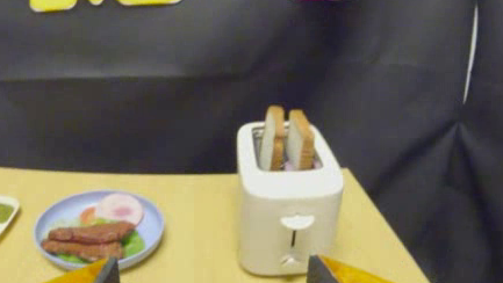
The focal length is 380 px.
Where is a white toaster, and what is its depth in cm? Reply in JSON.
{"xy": [292, 197], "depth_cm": 38.8}
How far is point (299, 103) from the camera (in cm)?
84.5
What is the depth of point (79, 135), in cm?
80.2
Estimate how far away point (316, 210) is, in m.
0.391
